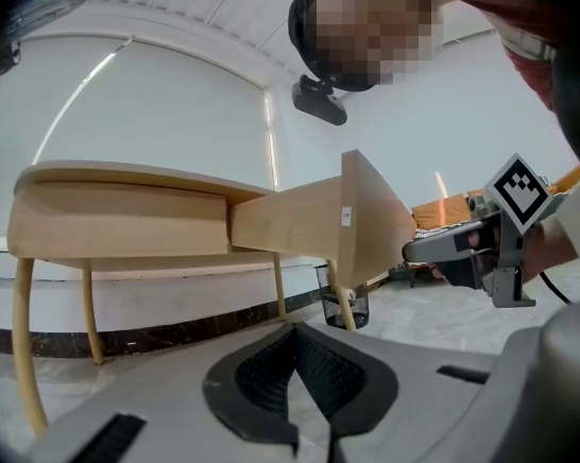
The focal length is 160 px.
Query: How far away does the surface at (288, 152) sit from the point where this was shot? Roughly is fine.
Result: Estimated at 53 inches.
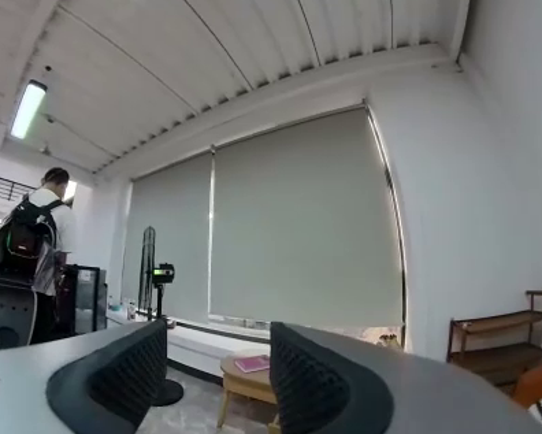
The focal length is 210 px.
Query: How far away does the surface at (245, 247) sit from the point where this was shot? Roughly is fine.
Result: Estimated at 78 inches.
